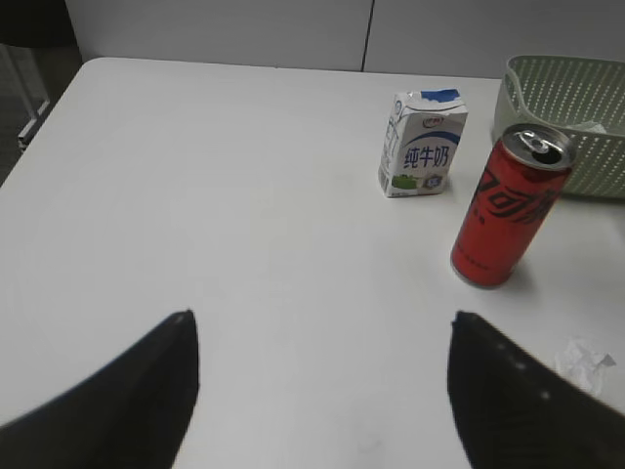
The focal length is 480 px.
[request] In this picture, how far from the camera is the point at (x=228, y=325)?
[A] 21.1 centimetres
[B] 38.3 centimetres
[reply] [B] 38.3 centimetres
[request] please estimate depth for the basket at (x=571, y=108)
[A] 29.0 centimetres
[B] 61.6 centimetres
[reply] [B] 61.6 centimetres
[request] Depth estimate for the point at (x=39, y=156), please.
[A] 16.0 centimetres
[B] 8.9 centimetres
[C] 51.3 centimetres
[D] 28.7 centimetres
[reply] [C] 51.3 centimetres
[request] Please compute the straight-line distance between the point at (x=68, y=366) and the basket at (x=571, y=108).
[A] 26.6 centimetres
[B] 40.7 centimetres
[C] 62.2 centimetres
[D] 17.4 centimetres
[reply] [C] 62.2 centimetres
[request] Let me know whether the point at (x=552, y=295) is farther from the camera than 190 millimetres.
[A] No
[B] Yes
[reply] [B] Yes
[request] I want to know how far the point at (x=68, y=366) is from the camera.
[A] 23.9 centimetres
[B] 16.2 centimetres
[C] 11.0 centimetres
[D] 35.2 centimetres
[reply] [D] 35.2 centimetres
